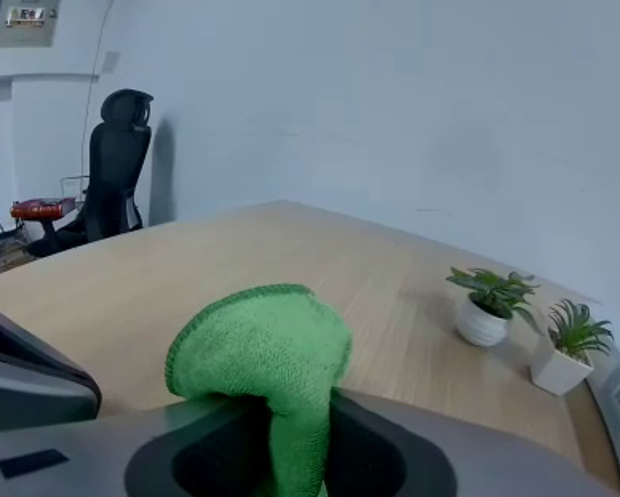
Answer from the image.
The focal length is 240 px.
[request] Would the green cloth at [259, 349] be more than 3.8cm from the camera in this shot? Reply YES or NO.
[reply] YES
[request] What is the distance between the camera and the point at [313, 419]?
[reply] Somewhere near 7.2cm.
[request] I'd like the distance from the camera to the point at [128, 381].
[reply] That's 13.1cm.
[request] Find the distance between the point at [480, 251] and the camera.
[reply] The depth is 60.2cm.
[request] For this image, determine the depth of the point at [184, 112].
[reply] I'd say 110.2cm.
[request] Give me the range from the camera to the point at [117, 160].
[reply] Estimated at 97.0cm.
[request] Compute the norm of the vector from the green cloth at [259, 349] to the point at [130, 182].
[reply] Somewhere around 147.8cm.
